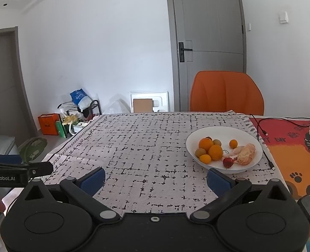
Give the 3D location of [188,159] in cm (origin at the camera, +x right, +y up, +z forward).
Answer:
(8.3, -8.5, 38.9)

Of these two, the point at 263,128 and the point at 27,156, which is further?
the point at 27,156

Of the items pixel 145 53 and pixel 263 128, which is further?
pixel 145 53

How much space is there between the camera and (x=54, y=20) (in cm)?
159.3

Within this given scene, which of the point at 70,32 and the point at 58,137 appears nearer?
the point at 70,32

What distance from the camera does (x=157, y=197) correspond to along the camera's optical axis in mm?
289

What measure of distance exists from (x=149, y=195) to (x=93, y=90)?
2.002 m

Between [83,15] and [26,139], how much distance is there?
7.313 feet

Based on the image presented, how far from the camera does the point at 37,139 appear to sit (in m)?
2.169

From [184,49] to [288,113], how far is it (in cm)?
126.0

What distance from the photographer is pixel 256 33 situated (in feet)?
3.742

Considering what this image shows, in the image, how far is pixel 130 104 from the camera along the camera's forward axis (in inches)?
78.71

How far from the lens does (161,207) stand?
0.265 metres

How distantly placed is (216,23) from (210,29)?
12.6cm

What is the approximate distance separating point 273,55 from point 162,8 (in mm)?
1264

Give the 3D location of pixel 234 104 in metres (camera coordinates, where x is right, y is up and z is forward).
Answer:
(0.479, 0.134, 0.870)

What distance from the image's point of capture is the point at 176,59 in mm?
1682

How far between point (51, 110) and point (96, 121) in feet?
7.082

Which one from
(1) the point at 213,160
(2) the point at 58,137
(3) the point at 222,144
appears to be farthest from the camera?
(2) the point at 58,137

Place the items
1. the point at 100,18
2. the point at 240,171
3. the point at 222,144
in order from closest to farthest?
the point at 240,171, the point at 222,144, the point at 100,18

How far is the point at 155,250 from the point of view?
1.46 inches

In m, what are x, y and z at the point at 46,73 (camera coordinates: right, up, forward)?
(-1.707, 0.841, 1.971)

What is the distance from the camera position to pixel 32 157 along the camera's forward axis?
1.692m
